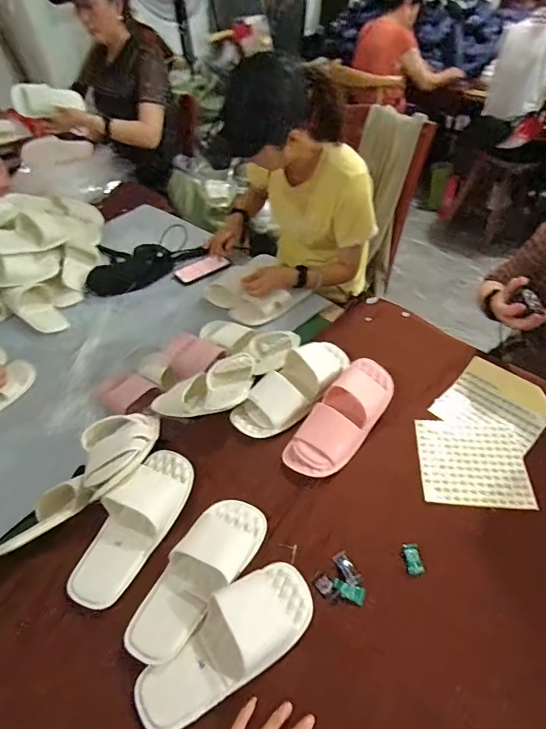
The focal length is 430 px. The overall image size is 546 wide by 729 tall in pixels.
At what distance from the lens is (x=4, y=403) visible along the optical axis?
0.94 metres

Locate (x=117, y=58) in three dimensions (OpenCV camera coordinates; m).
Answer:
(-0.559, -1.102, 1.648)

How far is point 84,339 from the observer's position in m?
1.12

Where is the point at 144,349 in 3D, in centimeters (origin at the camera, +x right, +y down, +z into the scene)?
(-31.5, -3.4, 107.8)

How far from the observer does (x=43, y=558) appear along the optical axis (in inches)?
23.65

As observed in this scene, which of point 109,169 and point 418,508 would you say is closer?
point 418,508

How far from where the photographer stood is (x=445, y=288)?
2.26m

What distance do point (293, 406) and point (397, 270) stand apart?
1.74 metres

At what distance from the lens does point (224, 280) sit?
1294 mm

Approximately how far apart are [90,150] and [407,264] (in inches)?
61.16

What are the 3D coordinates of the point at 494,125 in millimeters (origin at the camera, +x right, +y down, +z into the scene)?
(1179, -1263, 2308)

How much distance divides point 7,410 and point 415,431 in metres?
0.84

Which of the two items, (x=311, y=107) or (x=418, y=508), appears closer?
(x=418, y=508)

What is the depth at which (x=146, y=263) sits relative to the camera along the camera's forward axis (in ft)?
4.20

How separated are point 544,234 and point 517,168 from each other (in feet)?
5.33

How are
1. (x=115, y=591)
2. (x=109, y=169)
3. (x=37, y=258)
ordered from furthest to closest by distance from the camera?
(x=109, y=169)
(x=37, y=258)
(x=115, y=591)

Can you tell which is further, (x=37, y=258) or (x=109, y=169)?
(x=109, y=169)

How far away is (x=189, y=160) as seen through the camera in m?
1.76

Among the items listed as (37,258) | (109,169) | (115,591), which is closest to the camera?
(115,591)

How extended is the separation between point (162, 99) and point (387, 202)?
96.8 centimetres

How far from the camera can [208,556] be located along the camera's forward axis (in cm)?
58.9

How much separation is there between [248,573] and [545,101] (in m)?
2.56

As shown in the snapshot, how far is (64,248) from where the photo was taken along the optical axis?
4.101ft
